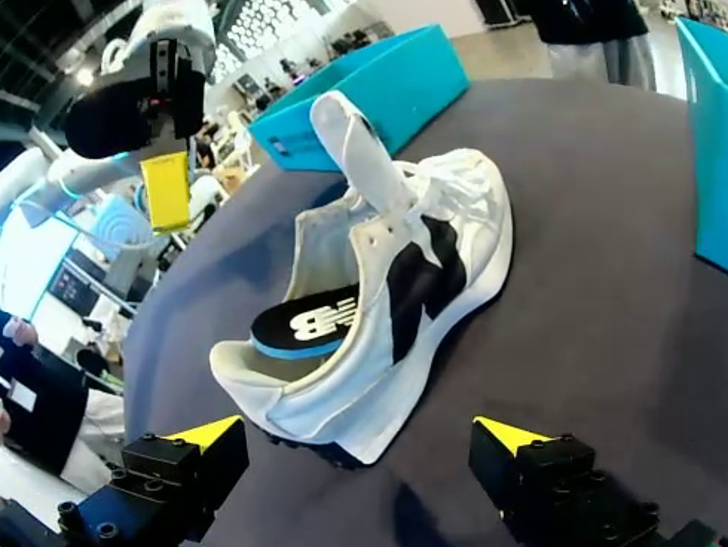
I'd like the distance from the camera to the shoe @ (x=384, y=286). I'd estimate 169 mm.
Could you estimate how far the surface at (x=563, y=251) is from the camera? Maybe 214 mm.
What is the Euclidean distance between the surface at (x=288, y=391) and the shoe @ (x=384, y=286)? Around 76 mm, point to point.
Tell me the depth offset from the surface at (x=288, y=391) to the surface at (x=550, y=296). 49 mm behind.
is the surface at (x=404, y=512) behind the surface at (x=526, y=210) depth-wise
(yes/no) No.
